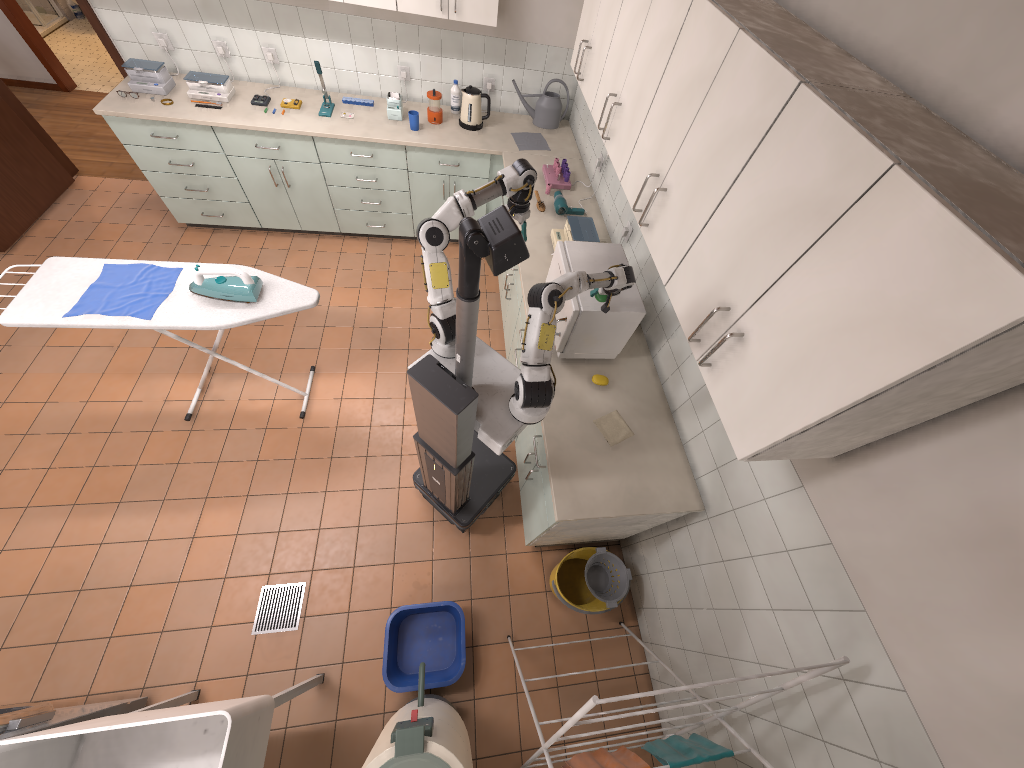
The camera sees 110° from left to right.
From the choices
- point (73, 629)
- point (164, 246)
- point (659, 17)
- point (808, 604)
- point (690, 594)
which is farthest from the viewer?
point (164, 246)

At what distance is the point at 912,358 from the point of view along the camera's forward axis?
555 mm

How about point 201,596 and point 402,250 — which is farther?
point 402,250

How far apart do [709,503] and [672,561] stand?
0.414 m

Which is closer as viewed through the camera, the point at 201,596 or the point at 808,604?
the point at 808,604

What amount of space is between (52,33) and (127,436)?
578.0 centimetres

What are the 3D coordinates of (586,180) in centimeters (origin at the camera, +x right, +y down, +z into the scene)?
(52.2, -142.7, 254.3)

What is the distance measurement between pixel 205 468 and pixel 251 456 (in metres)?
0.226

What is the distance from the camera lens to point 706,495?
1411 mm

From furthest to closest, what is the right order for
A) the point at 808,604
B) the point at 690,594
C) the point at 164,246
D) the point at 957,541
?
the point at 164,246 > the point at 690,594 > the point at 808,604 > the point at 957,541

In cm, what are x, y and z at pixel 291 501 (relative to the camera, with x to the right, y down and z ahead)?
(-121.7, 64.9, 200.2)

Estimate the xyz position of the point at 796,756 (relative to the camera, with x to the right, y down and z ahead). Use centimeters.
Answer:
(82.2, 107.6, 104.8)

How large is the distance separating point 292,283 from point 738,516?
2.065 m

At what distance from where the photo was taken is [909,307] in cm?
55.9

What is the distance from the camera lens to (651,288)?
5.867 feet

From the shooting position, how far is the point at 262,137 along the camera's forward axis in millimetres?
2398

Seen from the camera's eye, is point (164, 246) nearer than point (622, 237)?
No

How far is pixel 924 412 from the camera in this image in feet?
2.328

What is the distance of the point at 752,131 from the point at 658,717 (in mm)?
2368

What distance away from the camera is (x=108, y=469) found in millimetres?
1957

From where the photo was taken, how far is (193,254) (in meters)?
2.804

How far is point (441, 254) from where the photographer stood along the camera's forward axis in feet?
3.443

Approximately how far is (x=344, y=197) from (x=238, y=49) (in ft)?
3.451
